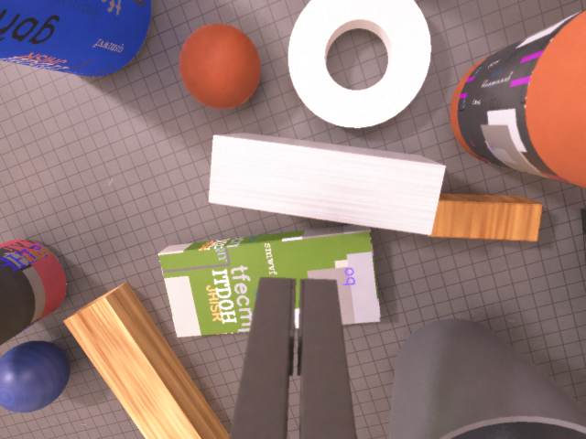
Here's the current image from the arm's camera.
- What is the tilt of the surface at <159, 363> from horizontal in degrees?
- 90 degrees.
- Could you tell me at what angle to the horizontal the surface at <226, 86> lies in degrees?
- 39 degrees.
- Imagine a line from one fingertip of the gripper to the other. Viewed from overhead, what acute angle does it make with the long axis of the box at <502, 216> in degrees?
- 1 degree.
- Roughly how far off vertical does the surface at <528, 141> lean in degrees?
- 1 degree.
